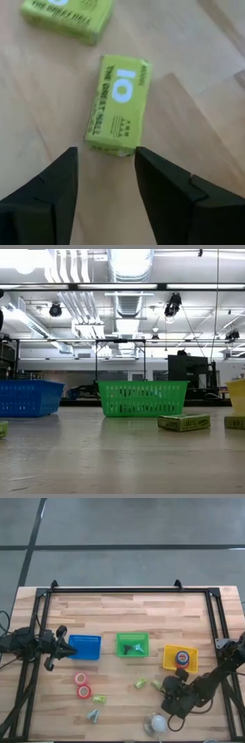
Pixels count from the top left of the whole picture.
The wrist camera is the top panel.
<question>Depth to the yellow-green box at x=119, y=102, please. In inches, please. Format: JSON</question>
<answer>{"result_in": 4.5}</answer>
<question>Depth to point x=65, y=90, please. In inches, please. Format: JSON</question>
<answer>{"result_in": 5.2}</answer>
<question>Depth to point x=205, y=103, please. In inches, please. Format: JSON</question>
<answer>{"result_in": 5.4}</answer>
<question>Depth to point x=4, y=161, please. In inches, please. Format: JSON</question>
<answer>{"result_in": 4.6}</answer>
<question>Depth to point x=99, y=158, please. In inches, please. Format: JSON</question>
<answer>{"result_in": 4.9}</answer>
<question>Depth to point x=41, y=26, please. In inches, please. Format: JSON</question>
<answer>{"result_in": 5.5}</answer>
